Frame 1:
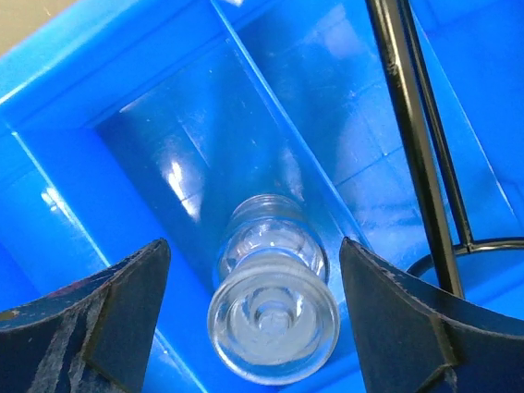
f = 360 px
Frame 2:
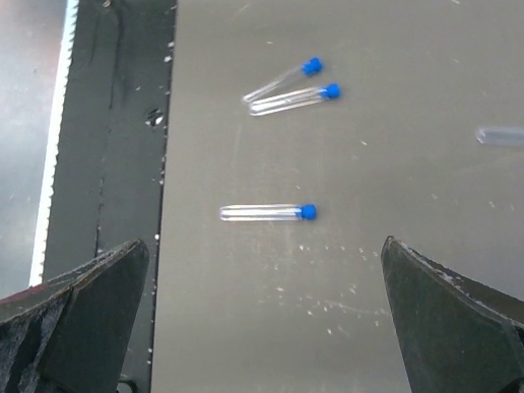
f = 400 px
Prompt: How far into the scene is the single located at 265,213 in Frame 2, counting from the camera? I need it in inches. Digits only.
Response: 14.4

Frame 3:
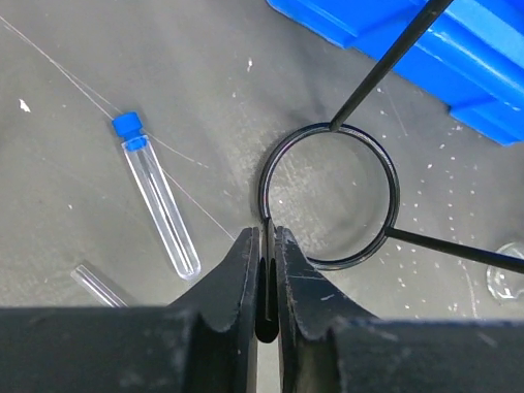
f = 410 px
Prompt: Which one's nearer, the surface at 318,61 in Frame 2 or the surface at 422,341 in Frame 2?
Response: surface at 422,341 in Frame 2

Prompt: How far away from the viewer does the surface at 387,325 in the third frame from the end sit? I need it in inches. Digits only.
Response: 3.7

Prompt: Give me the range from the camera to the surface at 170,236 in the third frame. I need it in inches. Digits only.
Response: 8.3

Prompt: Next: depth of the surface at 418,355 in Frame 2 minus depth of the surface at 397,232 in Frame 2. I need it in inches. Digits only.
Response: -9.1

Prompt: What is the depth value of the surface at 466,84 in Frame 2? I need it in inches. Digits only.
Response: 14.1

